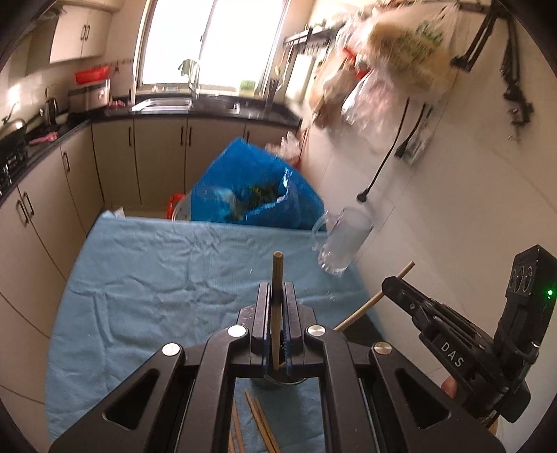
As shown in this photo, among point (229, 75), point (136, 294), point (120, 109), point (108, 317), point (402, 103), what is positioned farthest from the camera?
point (229, 75)

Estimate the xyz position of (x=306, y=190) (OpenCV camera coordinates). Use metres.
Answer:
(0.106, -0.152, 0.748)

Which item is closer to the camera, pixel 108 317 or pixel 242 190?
pixel 108 317

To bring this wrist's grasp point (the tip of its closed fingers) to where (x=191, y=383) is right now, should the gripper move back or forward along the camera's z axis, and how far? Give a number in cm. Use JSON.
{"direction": "back", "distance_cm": 6.8}

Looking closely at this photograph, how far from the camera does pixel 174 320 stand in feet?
1.07

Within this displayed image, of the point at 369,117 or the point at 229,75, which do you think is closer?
the point at 369,117

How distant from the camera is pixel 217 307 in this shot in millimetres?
372

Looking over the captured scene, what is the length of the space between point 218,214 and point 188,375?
0.67m

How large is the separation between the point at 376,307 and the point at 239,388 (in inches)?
19.20

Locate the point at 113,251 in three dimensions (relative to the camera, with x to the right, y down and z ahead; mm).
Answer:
(-367, 42, 378)

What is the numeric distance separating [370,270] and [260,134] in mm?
1053

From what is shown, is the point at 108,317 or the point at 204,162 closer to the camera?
the point at 108,317

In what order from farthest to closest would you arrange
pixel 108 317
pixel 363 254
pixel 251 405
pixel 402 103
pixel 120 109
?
pixel 120 109 → pixel 363 254 → pixel 402 103 → pixel 108 317 → pixel 251 405

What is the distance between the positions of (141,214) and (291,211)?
1316mm

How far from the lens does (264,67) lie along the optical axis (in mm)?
1404

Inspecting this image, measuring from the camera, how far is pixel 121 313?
0.29 meters

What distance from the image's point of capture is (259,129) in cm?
123.1

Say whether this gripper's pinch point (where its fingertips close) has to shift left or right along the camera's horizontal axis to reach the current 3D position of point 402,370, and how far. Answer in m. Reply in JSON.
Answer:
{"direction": "right", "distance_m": 0.044}

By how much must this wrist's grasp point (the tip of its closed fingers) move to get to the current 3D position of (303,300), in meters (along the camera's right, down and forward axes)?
(0.056, 0.106, 0.302)

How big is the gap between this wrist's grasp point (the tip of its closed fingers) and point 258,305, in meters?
0.03

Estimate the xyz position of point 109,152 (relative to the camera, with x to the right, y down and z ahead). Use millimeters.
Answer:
(-1145, -554, 1051)

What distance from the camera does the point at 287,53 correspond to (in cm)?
119.3

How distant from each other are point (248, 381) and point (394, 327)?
44.7 cm

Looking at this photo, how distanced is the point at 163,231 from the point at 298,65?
145.6cm

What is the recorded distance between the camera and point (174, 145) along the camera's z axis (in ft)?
3.85

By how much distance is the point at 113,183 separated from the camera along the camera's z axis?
48.10 inches

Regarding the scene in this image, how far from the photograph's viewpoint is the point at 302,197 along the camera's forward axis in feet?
2.36
